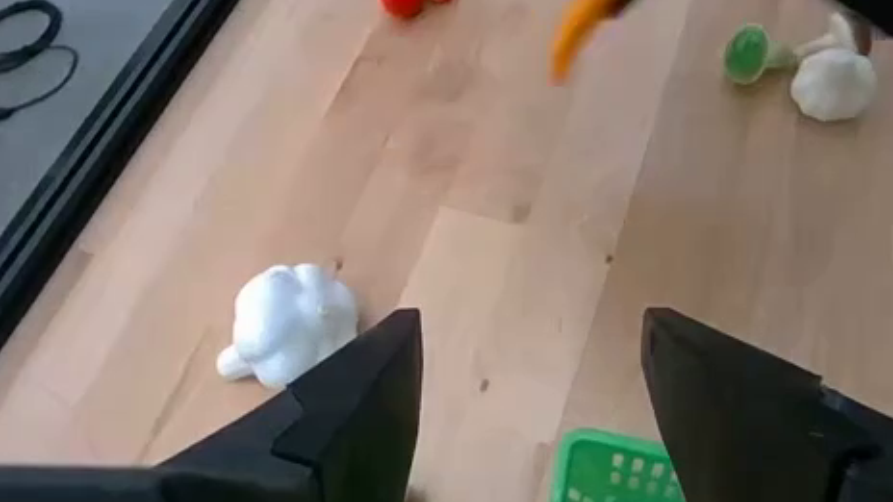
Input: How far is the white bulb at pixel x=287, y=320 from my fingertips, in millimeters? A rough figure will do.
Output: 179 mm
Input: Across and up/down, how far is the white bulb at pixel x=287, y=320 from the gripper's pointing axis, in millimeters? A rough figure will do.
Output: left: 90 mm and down: 67 mm
